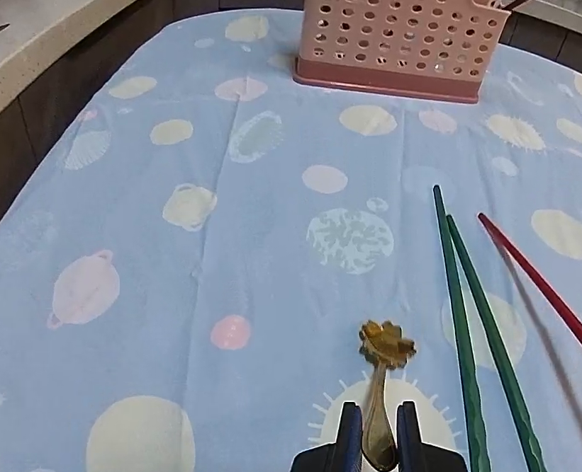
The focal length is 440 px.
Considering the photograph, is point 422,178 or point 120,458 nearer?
point 120,458

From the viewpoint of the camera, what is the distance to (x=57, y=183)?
0.280 m

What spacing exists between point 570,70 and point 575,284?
41.1 centimetres

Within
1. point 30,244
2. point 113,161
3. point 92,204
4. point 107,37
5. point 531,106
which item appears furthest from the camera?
point 107,37

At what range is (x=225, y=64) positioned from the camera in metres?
0.413

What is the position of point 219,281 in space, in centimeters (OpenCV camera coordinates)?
(-3.7, 2.3, 22.4)

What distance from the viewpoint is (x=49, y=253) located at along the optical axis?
0.775ft

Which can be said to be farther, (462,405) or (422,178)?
(422,178)

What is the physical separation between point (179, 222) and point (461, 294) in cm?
16.7

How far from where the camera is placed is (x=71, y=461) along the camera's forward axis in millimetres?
155

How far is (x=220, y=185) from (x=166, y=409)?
14.7 centimetres

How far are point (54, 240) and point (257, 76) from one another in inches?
9.40

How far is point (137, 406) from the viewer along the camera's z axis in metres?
0.175

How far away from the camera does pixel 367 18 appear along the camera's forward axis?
0.343m

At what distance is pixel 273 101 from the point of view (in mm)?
359

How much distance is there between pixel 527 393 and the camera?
18.2 centimetres

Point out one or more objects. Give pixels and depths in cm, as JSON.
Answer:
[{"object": "pink perforated utensil holder", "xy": [403, 19], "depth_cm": 33.8}, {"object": "flower-bowled spoon", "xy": [381, 380], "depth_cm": 18.8}]

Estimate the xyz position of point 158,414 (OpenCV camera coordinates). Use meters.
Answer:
(-0.061, 0.074, 0.173)
